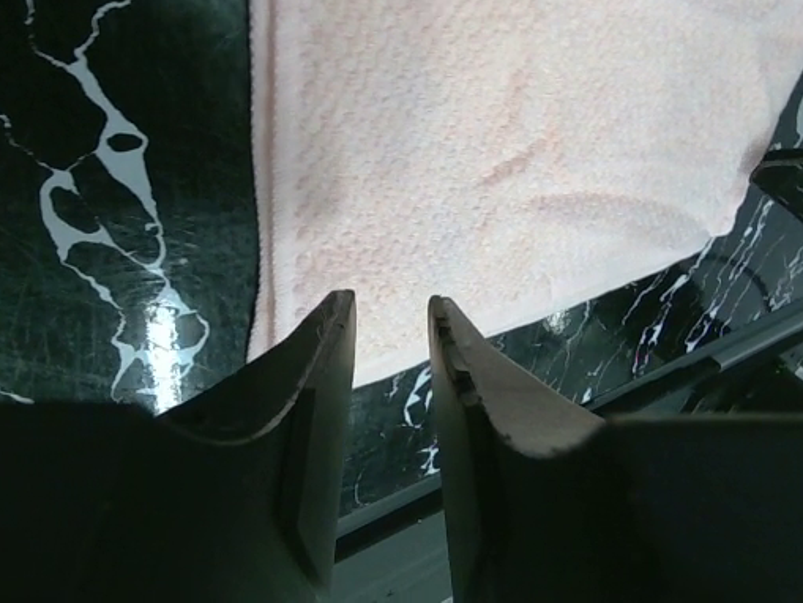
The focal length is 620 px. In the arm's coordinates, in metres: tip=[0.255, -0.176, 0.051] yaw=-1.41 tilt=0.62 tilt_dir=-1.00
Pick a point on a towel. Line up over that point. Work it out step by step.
Towel: at (530, 51)
Where the gripper would land: (311, 223)
Offset right in the image ≈ 0.073 m
Offset up in the image ≈ 0.039 m
Image right, in the arm's axes = (cos(yaw), sin(yaw)) = (cos(-1.41), sin(-1.41)) = (0.160, -0.987)
Image up, in the arm's axes = (-sin(yaw), cos(yaw)) = (0.987, 0.160)
Move = offset right × image right + offset up × image up = 0.073 × (0.160, -0.987) + 0.039 × (0.987, 0.160) = (0.050, -0.066) m
Goal = tip + move = (0.255, -0.176) + (0.050, -0.066) = (0.305, -0.242) m
Distance to move = √(0.050² + (-0.066)²) = 0.083 m
Lined up before the move (within 0.02 m)? 0.083 ≥ 0.02, so no
